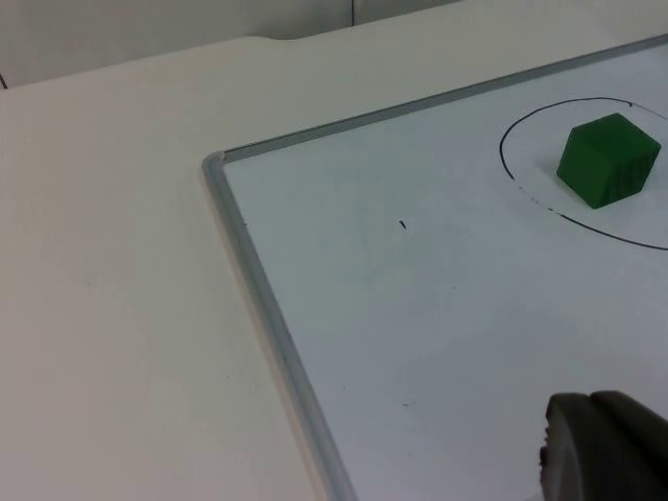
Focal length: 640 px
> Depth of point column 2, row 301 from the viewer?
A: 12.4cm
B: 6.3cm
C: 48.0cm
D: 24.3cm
C: 48.0cm
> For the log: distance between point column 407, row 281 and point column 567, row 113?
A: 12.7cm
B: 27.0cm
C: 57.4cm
B: 27.0cm
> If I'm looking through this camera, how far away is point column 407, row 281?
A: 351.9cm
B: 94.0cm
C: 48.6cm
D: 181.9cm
C: 48.6cm
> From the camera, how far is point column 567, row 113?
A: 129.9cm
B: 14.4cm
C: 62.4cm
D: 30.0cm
C: 62.4cm
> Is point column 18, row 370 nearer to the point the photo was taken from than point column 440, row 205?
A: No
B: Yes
B: Yes
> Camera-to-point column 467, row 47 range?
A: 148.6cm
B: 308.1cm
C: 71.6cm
C: 71.6cm
